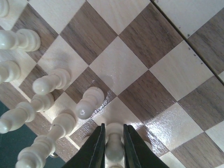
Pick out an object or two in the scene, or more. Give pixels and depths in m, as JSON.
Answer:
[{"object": "pale beige pawn", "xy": [114, 145], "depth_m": 0.085}]

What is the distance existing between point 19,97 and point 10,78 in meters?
0.020

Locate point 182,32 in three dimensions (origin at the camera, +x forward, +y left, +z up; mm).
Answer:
(84, -44, 32)

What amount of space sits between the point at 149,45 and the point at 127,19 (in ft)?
0.072

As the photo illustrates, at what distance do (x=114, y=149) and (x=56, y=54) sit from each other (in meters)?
0.078

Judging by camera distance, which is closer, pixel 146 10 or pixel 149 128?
pixel 146 10

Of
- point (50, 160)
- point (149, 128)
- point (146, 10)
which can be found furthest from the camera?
point (50, 160)

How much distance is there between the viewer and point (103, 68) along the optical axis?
99 mm

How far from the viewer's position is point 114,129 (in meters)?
0.103

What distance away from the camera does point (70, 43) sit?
0.321 ft

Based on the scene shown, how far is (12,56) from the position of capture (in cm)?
10.9

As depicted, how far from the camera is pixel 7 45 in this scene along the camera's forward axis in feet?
0.261

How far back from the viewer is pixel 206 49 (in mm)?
84

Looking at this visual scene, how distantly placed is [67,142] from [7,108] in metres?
0.089

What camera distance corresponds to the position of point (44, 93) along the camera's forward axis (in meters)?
0.083

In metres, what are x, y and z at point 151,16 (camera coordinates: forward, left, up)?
(0.084, -0.025, 0.042)

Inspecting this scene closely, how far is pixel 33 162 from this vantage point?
0.073 metres

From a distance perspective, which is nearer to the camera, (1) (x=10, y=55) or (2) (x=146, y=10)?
(2) (x=146, y=10)
